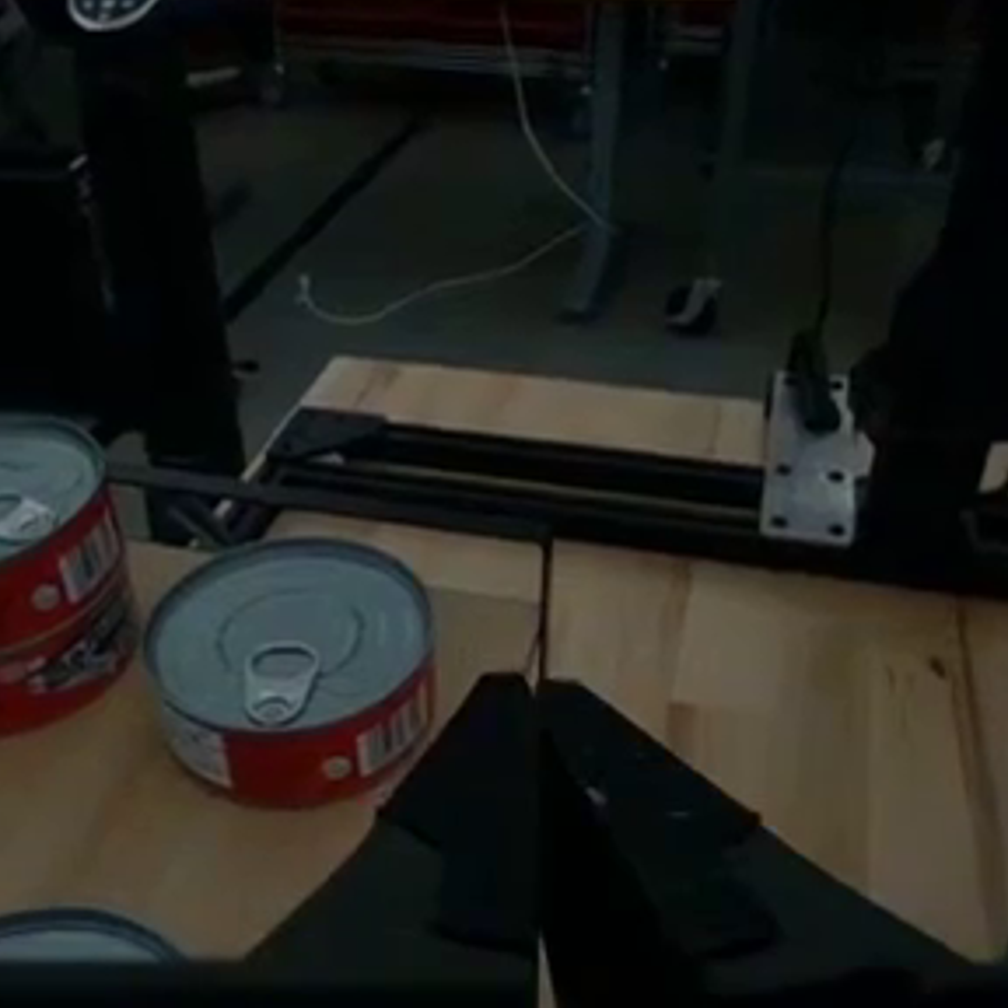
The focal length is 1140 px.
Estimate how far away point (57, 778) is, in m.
0.33
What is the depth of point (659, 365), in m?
2.58
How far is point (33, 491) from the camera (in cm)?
33.8
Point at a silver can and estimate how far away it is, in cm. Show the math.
Pixel: (288, 635)
Opposite edges: (152, 672), (432, 672)
Size in the image = 432 − 152 = 280 px
Actual size ≈ 7.8 cm
Depth = focal length × actual size ÷ size in the image = 1140 × 7.8 ÷ 280 = 31.8 cm
